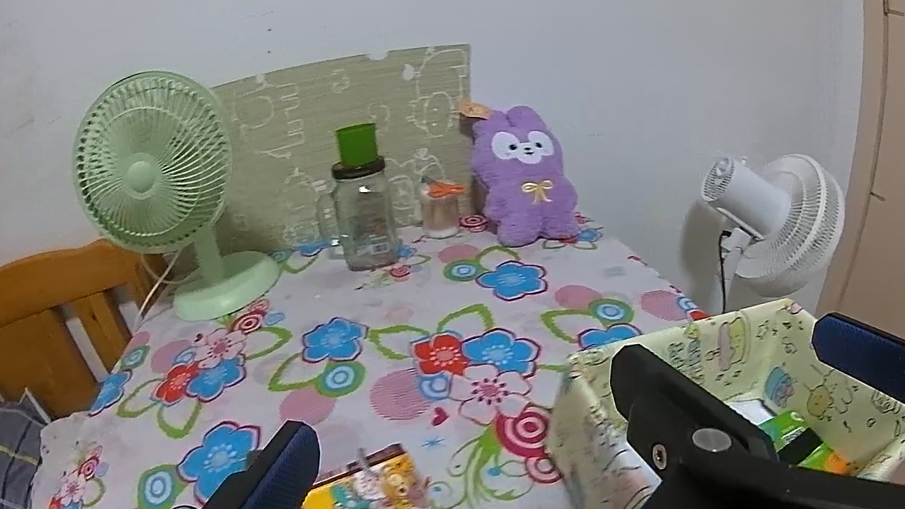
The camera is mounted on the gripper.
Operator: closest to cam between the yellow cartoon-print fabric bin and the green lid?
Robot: yellow cartoon-print fabric bin
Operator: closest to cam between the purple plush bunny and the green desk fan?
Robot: green desk fan
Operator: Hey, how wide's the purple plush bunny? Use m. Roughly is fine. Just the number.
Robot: 0.11
